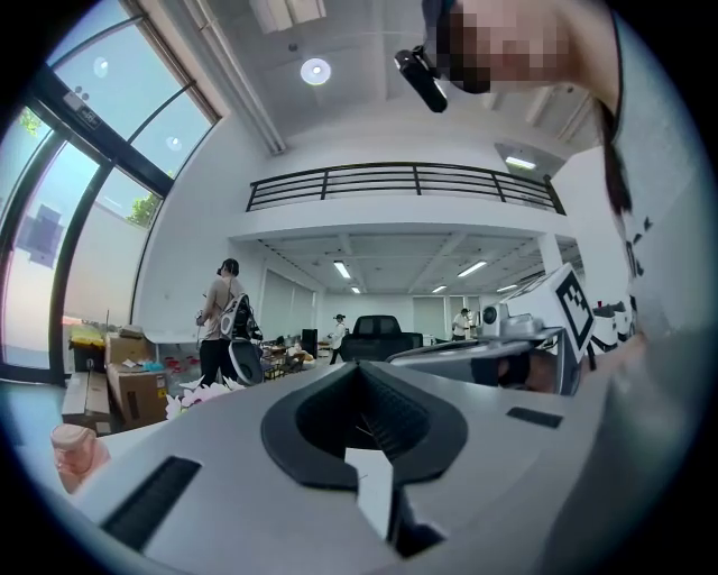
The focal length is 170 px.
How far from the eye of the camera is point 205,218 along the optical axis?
185.9 centimetres

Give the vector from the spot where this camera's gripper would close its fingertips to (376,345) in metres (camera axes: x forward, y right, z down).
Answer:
(0.991, 0.125, 0.377)

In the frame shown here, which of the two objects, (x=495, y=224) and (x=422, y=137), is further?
(x=422, y=137)

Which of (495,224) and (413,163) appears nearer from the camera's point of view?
(495,224)

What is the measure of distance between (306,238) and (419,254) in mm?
2186

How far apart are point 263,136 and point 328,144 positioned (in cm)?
140.3

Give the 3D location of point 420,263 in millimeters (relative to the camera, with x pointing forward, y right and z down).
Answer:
(3881, 1508, -440)

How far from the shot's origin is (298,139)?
9.208ft

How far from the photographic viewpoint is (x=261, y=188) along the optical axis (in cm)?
264.2

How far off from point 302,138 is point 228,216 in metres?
2.180

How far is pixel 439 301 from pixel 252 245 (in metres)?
5.525

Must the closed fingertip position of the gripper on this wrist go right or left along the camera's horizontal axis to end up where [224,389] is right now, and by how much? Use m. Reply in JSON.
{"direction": "left", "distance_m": 0.294}

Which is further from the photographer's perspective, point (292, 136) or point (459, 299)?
point (459, 299)

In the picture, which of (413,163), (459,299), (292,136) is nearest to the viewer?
(413,163)

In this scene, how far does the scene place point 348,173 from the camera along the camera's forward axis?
8.016 feet

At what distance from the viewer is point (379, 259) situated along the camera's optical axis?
379.9cm

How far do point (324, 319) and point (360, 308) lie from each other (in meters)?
1.261

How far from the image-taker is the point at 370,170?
2.413 metres

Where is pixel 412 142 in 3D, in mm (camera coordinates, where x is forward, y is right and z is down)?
(2508, 1018, -2564)

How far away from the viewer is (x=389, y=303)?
539.4 centimetres

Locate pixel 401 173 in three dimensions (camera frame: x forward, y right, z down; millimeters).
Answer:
(2290, 676, -1654)

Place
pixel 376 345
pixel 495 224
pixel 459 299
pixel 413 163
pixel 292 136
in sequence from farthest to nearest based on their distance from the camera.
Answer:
pixel 459 299 > pixel 292 136 > pixel 413 163 > pixel 495 224 > pixel 376 345

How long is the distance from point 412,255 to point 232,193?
3.485m

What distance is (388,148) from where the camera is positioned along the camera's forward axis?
2.543 metres

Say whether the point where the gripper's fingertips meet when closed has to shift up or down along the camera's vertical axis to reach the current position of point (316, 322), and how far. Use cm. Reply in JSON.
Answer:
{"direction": "down", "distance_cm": 132.0}

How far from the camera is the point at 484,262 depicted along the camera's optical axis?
9.598 feet

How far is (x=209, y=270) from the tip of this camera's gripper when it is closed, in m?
2.862
